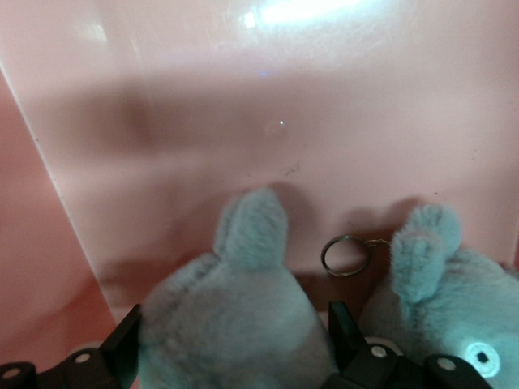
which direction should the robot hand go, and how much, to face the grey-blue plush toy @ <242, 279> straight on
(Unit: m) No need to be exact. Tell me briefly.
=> Needs 0.00 metres right and 0.03 metres up to point at the grey-blue plush toy @ <242, 279>.
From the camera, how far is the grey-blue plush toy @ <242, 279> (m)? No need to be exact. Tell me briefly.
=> The grey-blue plush toy @ <242, 279> sits about 0.12 metres away.
